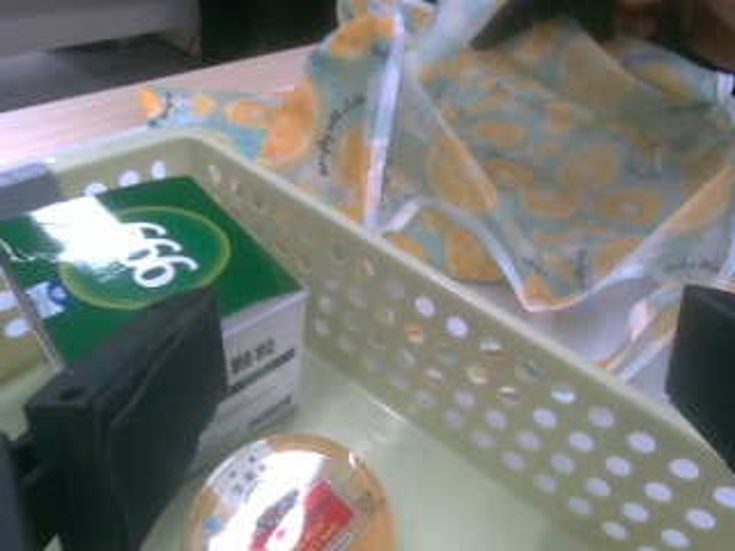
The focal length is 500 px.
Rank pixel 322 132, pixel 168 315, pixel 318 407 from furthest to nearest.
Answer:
pixel 322 132 → pixel 318 407 → pixel 168 315

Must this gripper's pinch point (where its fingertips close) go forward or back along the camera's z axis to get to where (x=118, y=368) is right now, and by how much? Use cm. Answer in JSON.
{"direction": "back", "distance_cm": 4.7}

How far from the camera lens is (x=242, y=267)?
0.179 m

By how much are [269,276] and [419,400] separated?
0.303ft

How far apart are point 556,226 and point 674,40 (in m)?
0.133

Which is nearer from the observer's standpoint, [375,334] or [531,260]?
[375,334]

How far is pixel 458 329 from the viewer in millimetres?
193

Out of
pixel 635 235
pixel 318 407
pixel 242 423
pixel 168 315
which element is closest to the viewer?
pixel 168 315

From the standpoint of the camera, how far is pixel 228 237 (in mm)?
191

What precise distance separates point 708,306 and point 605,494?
135 millimetres

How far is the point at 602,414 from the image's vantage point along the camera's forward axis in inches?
6.69

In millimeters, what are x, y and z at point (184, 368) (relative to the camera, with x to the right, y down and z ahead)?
(-28, 15, 79)

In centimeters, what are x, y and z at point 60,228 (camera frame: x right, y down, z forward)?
(-10.8, -1.7, 18.1)

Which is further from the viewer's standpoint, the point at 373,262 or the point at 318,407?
the point at 318,407

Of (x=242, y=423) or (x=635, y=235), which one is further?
(x=635, y=235)

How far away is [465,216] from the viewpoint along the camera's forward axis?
0.915 feet

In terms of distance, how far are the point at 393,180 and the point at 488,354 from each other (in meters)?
0.139

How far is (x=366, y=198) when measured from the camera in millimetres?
277

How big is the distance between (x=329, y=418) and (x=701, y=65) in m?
0.303

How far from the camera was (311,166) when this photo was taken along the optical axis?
0.923ft

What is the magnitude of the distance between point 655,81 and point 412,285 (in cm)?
22.1

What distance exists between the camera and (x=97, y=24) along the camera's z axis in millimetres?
1411

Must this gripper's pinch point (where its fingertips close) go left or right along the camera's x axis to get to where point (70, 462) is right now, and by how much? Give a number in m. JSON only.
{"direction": "left", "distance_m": 0.050}

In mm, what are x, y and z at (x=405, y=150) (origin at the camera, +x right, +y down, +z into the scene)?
(22, -71, 283)

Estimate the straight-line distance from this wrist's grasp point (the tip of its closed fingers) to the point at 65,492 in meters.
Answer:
0.076

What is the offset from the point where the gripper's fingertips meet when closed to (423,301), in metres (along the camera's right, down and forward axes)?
(0.006, 0.003, 0.084)

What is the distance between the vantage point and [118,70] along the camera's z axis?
184.8 centimetres
